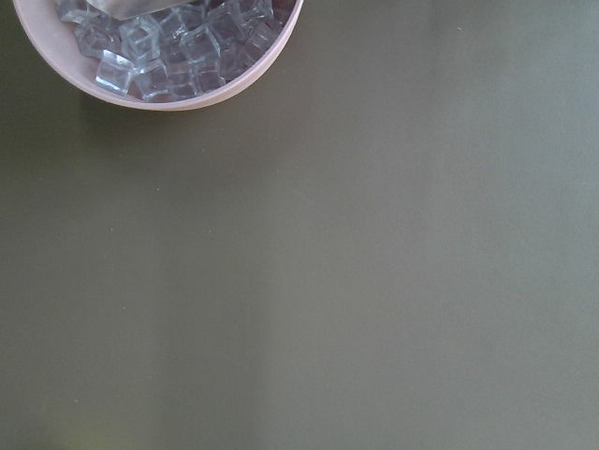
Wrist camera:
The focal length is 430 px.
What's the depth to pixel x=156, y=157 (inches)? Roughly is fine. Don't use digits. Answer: Fifteen inches.
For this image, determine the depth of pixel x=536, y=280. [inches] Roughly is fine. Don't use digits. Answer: Fourteen inches.
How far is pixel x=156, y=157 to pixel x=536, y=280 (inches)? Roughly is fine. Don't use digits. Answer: Thirteen inches.
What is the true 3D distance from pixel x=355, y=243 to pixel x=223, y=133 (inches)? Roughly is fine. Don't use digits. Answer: Six inches.
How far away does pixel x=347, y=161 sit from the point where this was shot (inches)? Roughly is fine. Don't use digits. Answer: Fourteen inches.
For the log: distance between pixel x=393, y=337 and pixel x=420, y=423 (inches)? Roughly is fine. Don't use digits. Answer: Three inches.
